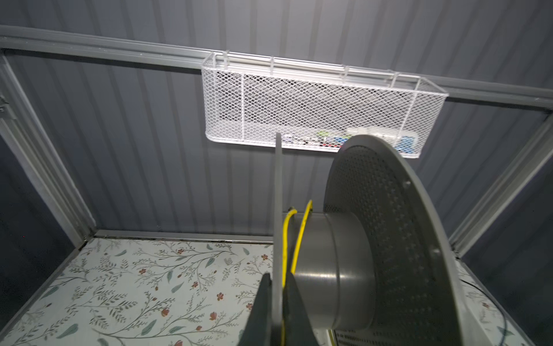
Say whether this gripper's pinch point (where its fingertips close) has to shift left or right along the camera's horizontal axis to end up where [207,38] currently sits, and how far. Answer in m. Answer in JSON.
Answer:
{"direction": "left", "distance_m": 0.128}

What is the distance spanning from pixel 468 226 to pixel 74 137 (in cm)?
113.3

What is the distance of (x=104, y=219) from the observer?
59.4 cm

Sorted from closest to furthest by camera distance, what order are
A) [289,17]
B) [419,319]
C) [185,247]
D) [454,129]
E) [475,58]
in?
[419,319] → [289,17] → [475,58] → [454,129] → [185,247]

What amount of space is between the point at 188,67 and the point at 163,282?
46.5cm

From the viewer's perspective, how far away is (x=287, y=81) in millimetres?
289

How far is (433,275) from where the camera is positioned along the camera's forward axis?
78 millimetres

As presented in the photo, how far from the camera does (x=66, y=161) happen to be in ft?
1.60

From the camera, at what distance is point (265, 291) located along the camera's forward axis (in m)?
0.08

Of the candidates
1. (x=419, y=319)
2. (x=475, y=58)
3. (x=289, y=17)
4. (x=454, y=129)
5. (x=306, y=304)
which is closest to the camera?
(x=419, y=319)

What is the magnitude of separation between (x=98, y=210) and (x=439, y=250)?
77.9 centimetres

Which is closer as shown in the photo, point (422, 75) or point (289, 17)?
point (289, 17)

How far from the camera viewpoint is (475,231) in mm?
613

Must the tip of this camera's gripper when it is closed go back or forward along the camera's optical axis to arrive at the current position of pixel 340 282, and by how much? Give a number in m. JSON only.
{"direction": "forward", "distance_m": 0.026}

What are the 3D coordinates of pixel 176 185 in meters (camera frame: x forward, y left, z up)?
(0.534, 0.275, -0.031)

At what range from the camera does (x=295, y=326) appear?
0.06 meters

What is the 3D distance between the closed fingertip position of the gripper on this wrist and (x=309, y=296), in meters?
0.04

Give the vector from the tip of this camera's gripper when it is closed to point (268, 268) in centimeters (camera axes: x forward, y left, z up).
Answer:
(43.9, 2.3, -19.2)

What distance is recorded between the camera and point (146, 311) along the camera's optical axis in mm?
426

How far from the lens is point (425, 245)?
8.3 centimetres

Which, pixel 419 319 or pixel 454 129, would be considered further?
pixel 454 129

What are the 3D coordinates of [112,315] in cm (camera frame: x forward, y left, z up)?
(41.6, 35.4, -28.5)

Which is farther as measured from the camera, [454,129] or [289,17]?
[454,129]

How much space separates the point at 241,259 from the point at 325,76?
0.48m

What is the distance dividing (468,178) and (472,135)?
13.3cm

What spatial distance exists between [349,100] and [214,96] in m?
0.23

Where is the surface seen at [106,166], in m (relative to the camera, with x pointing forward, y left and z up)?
(0.499, 0.439, 0.015)
